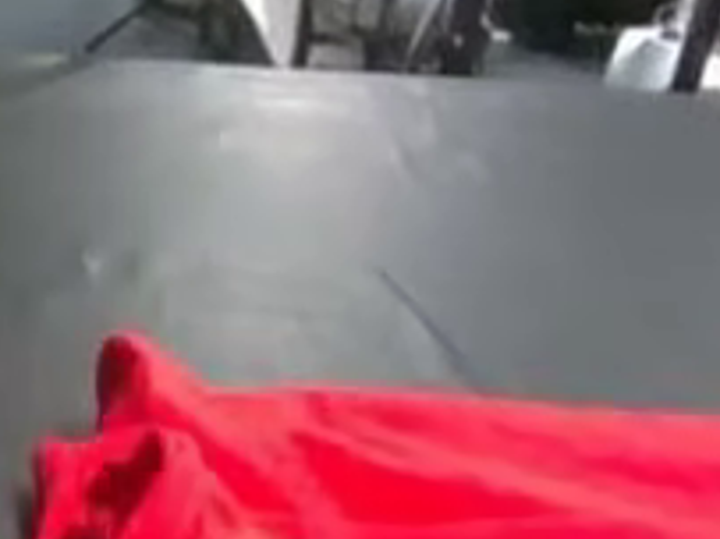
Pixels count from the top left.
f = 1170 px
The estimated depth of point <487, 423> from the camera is 0.296m.
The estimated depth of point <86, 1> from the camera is 3.707m.
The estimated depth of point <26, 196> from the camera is 0.410m.
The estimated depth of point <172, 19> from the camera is 3.614m.
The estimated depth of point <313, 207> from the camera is 0.445m.
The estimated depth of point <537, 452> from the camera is 0.293m.
